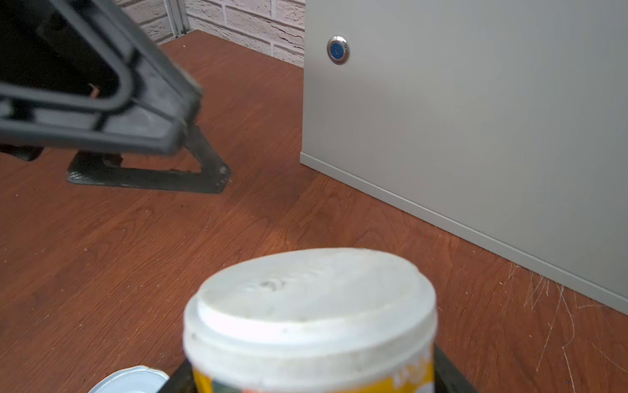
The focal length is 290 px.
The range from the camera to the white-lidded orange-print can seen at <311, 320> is 5.3 centimeters.
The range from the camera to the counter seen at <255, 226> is 36.8 centimeters.
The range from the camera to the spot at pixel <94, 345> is 27.4 centimeters.
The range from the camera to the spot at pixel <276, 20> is 63.3 centimeters.
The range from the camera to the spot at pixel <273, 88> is 57.8 centimeters.
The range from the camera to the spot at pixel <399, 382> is 5.4 centimeters.
